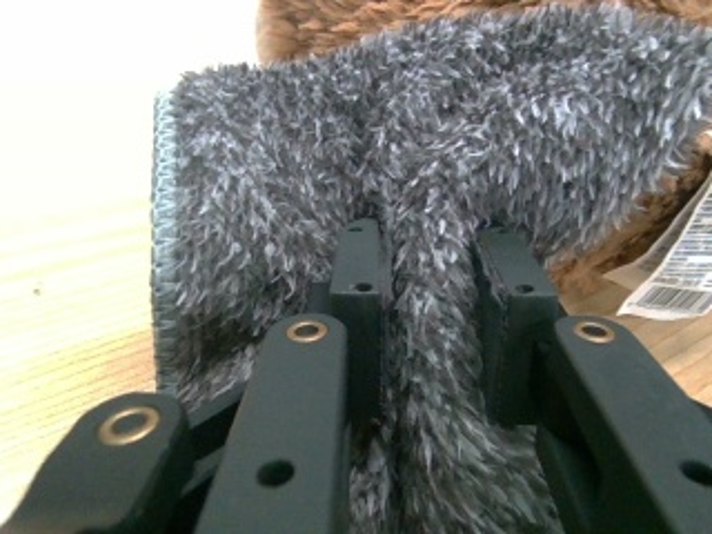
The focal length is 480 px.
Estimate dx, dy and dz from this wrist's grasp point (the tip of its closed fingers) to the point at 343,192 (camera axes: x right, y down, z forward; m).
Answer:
(-0.016, -0.013, 0.008)

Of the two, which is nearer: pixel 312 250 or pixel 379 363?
pixel 379 363

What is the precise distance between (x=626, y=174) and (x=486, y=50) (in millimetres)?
44

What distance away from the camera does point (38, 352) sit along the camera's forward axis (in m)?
0.160

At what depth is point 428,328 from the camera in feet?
0.291

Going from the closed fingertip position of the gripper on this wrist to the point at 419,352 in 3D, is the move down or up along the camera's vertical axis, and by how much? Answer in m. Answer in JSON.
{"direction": "down", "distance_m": 0.020}

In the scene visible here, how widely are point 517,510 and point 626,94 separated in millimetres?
86

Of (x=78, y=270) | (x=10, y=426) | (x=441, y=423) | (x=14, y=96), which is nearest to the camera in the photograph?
(x=441, y=423)

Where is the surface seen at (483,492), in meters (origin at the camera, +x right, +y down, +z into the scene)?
(0.021, 0.037, 0.078)

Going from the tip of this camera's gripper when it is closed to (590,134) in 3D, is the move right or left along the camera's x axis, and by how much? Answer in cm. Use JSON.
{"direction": "right", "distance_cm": 3.6}

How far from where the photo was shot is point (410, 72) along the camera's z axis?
0.117 m

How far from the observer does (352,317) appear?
0.082m

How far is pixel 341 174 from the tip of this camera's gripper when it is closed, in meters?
0.026

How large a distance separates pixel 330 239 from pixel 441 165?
2.9 centimetres

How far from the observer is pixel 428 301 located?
0.091 meters

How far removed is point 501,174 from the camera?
9.9 cm

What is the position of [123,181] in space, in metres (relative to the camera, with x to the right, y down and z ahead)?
(-0.097, -0.036, 0.209)

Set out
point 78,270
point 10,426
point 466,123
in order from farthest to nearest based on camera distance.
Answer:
point 78,270, point 10,426, point 466,123

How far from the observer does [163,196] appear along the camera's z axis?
103 millimetres

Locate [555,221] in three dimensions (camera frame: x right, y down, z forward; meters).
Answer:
(0.044, -0.010, 0.103)

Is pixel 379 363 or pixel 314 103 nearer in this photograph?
pixel 379 363

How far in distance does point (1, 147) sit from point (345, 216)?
0.597ft

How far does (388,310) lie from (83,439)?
0.050 m

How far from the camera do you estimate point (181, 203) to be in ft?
0.337

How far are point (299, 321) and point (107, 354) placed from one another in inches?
4.33

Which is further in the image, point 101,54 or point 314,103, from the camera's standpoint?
point 101,54

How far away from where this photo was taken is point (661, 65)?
9.9cm
